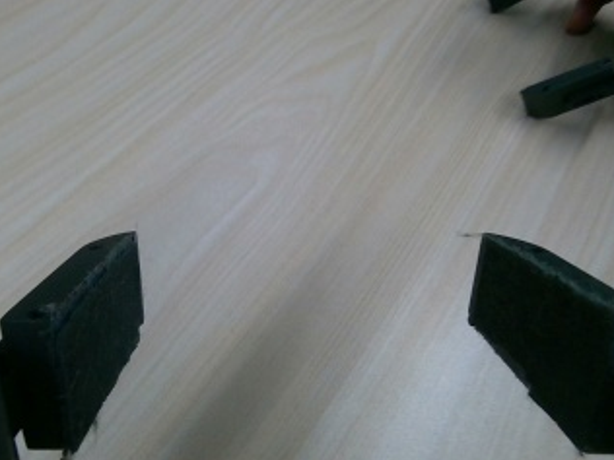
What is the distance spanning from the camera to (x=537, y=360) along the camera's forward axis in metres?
0.082

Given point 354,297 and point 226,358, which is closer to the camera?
point 226,358

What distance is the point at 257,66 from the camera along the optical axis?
0.236 metres

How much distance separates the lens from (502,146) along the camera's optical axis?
0.795 ft

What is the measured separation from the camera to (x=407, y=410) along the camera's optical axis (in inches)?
6.62

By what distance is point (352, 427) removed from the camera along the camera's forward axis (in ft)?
0.529

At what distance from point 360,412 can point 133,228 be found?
0.121 m

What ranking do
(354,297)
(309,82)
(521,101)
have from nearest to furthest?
(354,297)
(309,82)
(521,101)

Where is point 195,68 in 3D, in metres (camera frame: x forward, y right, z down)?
(0.227, -0.062, -0.089)

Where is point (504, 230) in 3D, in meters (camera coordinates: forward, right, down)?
(0.216, 0.096, 0.000)

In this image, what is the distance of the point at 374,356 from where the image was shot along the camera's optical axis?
175 mm

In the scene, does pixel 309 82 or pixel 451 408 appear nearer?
pixel 451 408

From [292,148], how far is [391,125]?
5.9 centimetres

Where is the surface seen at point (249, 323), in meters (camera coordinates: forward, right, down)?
(0.171, -0.024, 0.038)

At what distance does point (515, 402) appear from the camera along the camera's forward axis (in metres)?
0.178

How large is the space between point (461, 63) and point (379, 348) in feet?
0.622

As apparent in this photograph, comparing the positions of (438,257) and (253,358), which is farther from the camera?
(438,257)

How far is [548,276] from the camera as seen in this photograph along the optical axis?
0.260 ft

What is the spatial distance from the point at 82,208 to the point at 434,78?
0.683ft

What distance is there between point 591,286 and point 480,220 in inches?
5.80

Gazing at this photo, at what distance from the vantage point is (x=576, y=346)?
0.074 m

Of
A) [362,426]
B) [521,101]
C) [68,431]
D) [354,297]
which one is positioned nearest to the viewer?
[68,431]

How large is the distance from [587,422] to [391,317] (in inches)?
4.45
